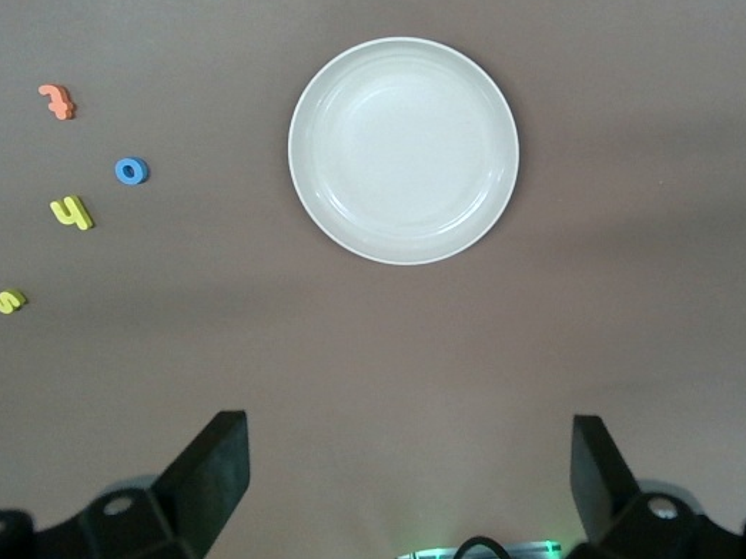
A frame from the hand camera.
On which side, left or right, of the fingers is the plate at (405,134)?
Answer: left
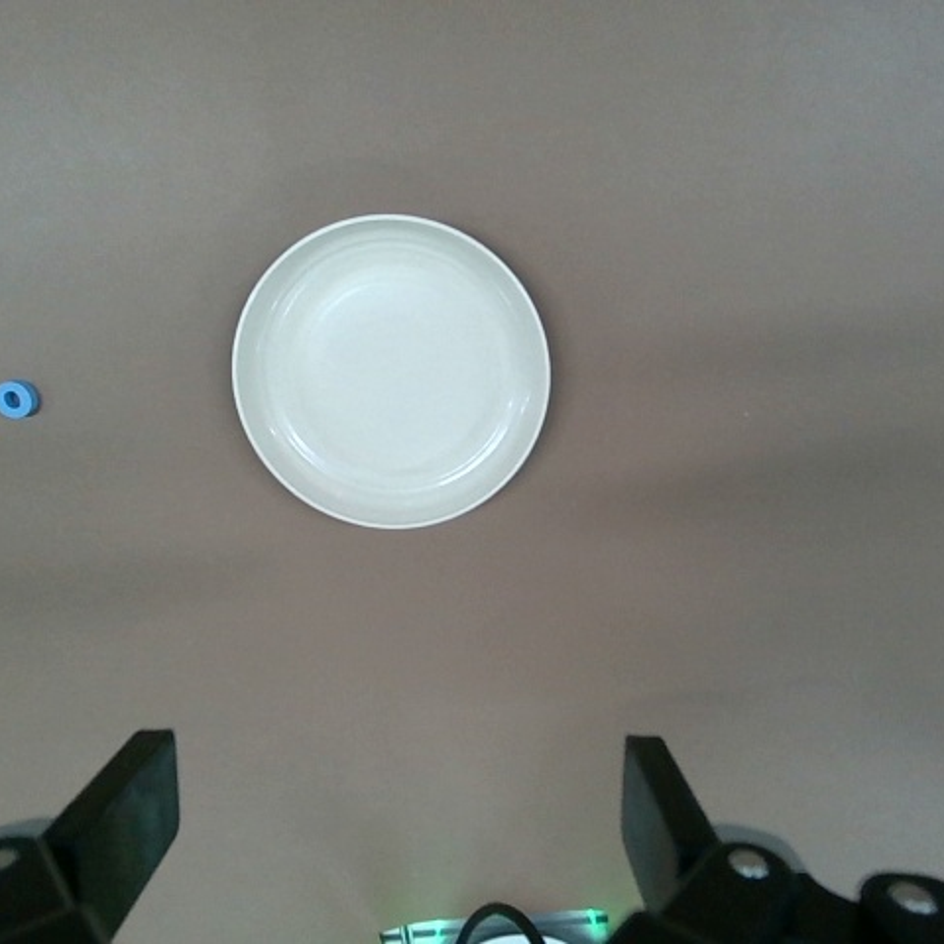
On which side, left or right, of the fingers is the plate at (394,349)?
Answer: left
